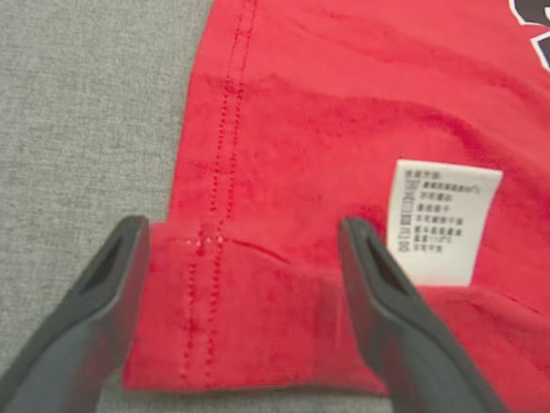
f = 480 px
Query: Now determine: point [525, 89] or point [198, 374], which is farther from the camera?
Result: point [525, 89]
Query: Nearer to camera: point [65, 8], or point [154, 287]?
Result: point [154, 287]
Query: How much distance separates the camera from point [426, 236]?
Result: approximately 4.7 inches
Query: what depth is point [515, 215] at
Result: approximately 6.1 inches
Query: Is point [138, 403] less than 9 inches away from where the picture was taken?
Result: yes
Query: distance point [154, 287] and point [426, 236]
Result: approximately 2.6 inches
